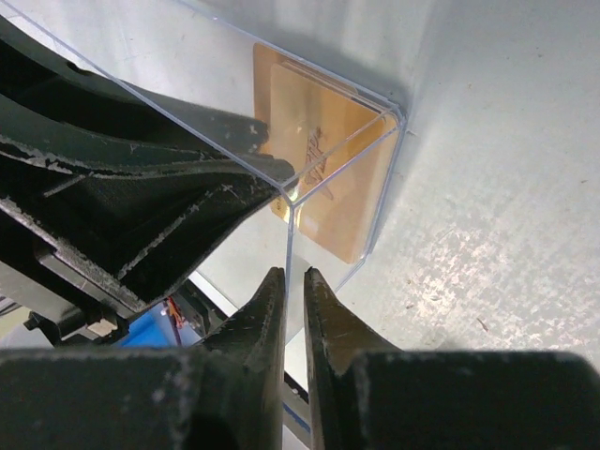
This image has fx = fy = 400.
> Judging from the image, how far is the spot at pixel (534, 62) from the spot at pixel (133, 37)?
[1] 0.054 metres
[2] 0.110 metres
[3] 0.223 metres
3
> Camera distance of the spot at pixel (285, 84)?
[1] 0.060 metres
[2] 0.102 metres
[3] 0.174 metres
3
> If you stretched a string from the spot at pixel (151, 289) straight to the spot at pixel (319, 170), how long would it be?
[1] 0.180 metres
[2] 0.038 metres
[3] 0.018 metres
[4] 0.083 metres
4
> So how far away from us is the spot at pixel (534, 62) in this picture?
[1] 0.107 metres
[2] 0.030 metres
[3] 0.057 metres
1
